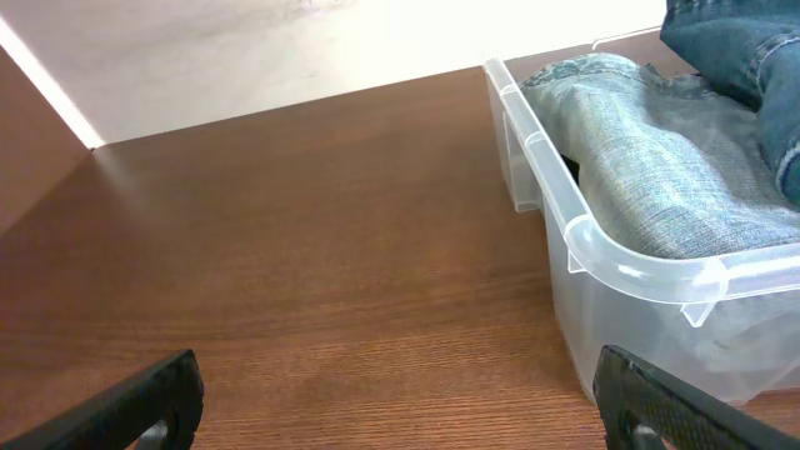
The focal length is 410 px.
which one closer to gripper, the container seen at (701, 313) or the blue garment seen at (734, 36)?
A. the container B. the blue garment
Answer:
A
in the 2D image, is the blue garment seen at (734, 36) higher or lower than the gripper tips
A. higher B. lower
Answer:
A
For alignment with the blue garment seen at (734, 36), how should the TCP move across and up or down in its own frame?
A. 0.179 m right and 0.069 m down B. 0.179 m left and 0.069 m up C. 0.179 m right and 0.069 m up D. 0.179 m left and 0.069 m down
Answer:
C
